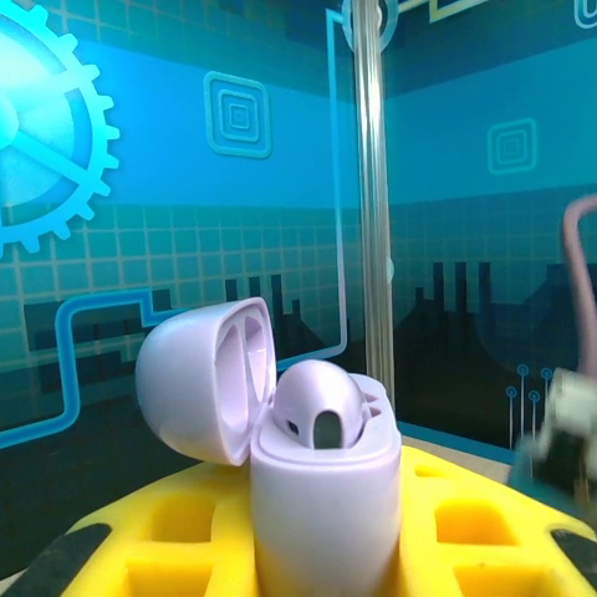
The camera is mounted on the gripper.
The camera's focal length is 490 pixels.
**Interpolating halfway from the earbud at (317, 409) toward the lid at (204, 376), is the new point to the right or left of where you started?**
left

**Sweeping across the image from its left edge, which of the earbud at (317, 409) or the lid at (204, 376) would the gripper draw level with first?**
the lid

